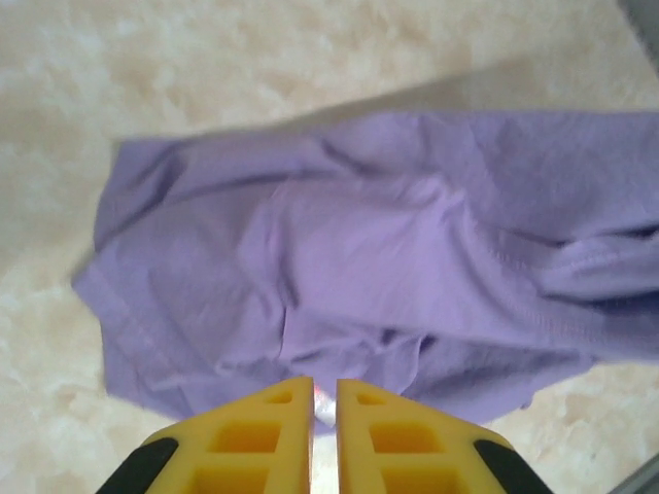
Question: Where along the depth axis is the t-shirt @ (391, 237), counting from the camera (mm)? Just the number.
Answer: 263

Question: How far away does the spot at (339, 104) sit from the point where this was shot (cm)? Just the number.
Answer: 38.3

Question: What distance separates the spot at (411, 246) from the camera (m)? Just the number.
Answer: 0.265

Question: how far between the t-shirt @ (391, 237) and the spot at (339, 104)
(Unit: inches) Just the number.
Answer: 7.1

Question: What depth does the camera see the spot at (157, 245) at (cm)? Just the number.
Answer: 28.0

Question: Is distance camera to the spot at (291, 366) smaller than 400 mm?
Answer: Yes

